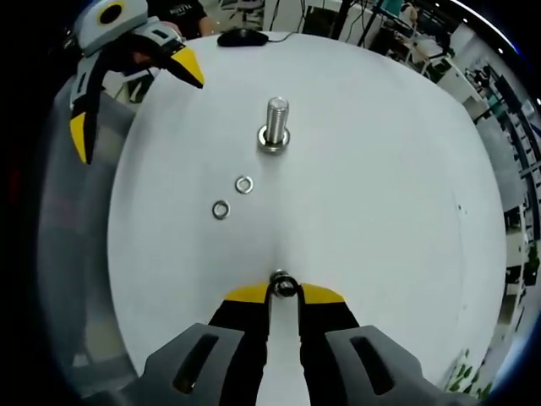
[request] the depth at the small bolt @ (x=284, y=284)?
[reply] ~12.7cm
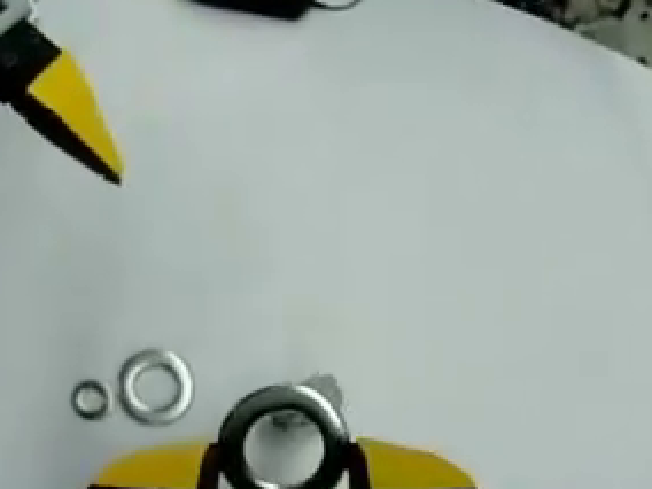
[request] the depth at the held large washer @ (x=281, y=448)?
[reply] ~21.5cm
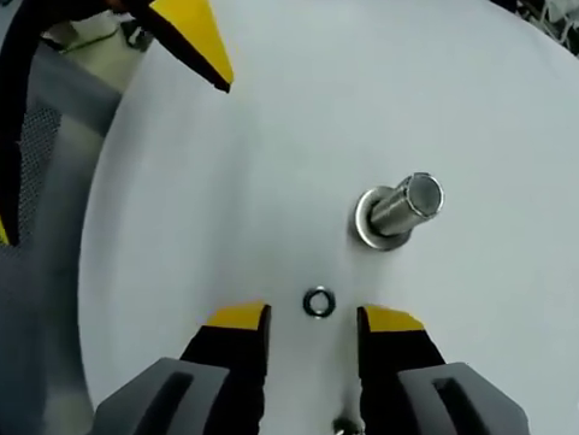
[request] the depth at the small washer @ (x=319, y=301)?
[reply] ~14.4cm
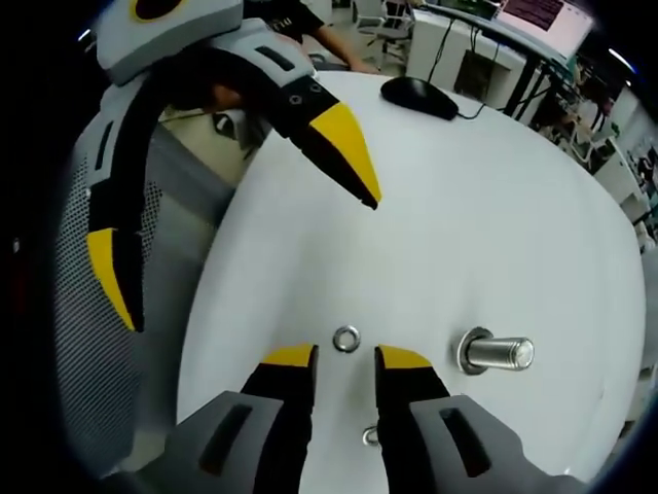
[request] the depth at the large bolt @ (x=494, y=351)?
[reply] ~9.2cm
